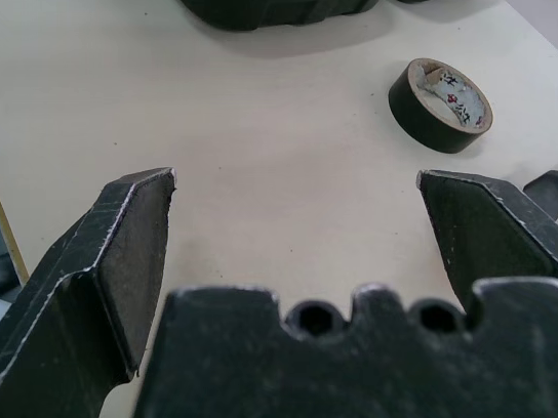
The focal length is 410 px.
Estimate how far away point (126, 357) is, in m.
0.065
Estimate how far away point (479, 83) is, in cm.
25.6
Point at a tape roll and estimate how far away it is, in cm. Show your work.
Position in the image: (438, 106)
Edge pixels: (404, 72), (473, 140)
Size in pixels = √((473 - 404)² + (140 - 72)²) = 97 px
Physical size ≈ 4.9 cm
Depth = focal length · physical size / size in pixels = 410 · 4.9 / 97 = 20.7 cm
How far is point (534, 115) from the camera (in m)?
0.259
